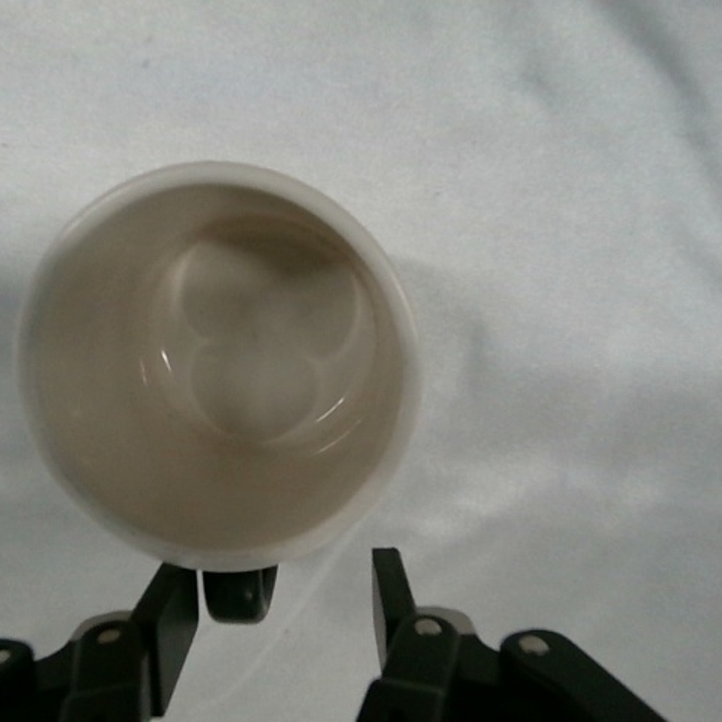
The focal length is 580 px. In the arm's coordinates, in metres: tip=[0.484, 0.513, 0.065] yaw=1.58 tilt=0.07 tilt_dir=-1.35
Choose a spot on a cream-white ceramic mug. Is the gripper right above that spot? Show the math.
Cream-white ceramic mug: pixel (220, 357)
Going straight down, the gripper lands at: (303, 495)
Offset right in the picture: about -0.029 m
Offset up in the picture: about 0.055 m
Picture right, in the arm's axes = (cos(yaw), sin(yaw)) = (cos(1.58), sin(1.58)) = (-0.009, 1.000)
Picture up, in the arm's axes = (-sin(yaw), cos(yaw)) = (-1.000, -0.009)
Move = offset right * picture right + offset up * picture up = -0.029 * (-0.009, 1.000) + 0.055 * (-1.000, -0.009) = (-0.055, -0.029) m
New position = tip + move = (0.484, 0.513) + (-0.055, -0.029) = (0.429, 0.484) m
Length of the move = sqrt((-0.055)^2 + (-0.029)^2) = 0.062 m
Lined up (within 0.02 m)? 0.062 >= 0.02, so no
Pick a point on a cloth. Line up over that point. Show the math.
Cloth: pixel (570, 173)
Going straight down, the gripper lands at: (303, 495)
Offset right in the picture: about 0.098 m
Offset up in the picture: about 0.119 m
Picture right, in the arm's axes = (cos(yaw), sin(yaw)) = (cos(1.58), sin(1.58)) = (-0.009, 1.000)
Picture up, in the arm's axes = (-sin(yaw), cos(yaw)) = (-1.000, -0.009)
Move = offset right * picture right + offset up * picture up = 0.098 * (-0.009, 1.000) + 0.119 * (-1.000, -0.009) = (-0.120, 0.097) m
New position = tip + move = (0.484, 0.513) + (-0.120, 0.097) = (0.364, 0.610) m
Length of the move = sqrt((-0.120)^2 + 0.097^2) = 0.154 m
Lined up before moving (within 0.02 m)? 0.154 >= 0.02, so no
